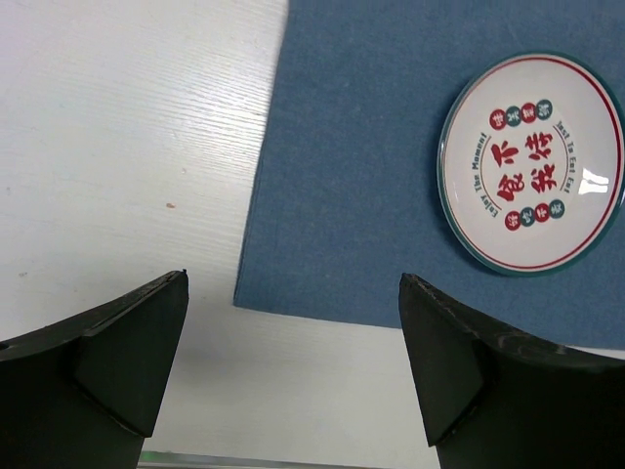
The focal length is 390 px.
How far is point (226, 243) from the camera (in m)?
0.313
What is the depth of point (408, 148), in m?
0.333
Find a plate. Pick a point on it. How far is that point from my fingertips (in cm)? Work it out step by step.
Where the fingertips would meet: pixel (291, 281), depth ≈ 14.9 cm
Plate: pixel (530, 166), depth ≈ 35.7 cm
Forward = object depth - fingertip depth = 35.7 - 14.9 = 20.8 cm
Right of the fingertips ≈ 21.7 cm
Down from the fingertips ≈ -8.4 cm
Total distance = sqrt(forward^2 + right^2 + down^2) = sqrt(20.8^2 + 21.7^2 + (-8.4)^2) = 31.2 cm
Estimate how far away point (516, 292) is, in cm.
37.1
